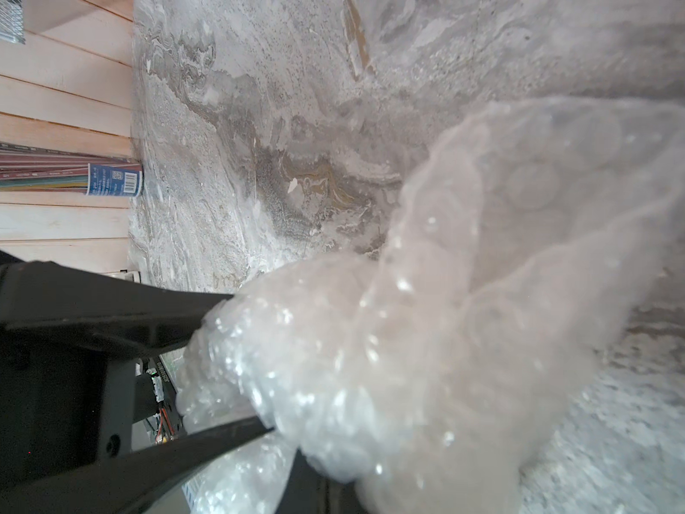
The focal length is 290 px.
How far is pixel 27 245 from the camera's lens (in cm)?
46.7

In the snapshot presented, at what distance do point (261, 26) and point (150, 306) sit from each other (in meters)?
0.22

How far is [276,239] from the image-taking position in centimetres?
22.9

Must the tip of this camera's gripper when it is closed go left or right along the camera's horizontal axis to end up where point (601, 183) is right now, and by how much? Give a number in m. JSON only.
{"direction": "right", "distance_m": 0.092}

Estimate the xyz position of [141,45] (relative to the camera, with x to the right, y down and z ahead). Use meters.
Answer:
(-0.306, -0.300, 0.418)

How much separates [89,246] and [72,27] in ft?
1.11

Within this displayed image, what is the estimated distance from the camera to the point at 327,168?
186 mm

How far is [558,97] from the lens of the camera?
0.11 m

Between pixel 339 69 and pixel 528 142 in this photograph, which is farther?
pixel 339 69

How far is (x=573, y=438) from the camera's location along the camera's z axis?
0.373 feet

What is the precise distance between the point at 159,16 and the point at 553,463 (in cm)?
54.6

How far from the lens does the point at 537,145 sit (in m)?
0.11

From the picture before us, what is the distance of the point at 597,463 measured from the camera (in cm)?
11.0

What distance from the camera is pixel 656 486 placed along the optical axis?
101 mm

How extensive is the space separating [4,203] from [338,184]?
0.59 meters

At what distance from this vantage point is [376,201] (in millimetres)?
163

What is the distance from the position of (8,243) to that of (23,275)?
604 mm

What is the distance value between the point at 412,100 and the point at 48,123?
0.61 meters

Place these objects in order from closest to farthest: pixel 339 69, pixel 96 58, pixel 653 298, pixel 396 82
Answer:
pixel 653 298, pixel 396 82, pixel 339 69, pixel 96 58

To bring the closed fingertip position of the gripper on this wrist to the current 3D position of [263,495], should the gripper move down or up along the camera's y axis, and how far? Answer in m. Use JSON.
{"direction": "down", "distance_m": 0.026}

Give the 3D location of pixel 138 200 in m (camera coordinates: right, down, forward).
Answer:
(-0.360, -0.093, 0.486)

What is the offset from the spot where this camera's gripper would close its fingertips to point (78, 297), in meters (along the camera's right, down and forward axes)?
(-0.074, -0.038, -0.015)

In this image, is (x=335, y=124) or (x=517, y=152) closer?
(x=517, y=152)

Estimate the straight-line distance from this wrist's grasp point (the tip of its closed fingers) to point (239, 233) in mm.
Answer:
205

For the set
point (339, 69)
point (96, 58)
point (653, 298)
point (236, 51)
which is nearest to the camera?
point (653, 298)

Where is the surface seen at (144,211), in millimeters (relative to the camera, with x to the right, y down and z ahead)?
(-335, -72, 467)

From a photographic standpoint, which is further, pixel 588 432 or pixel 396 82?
pixel 396 82
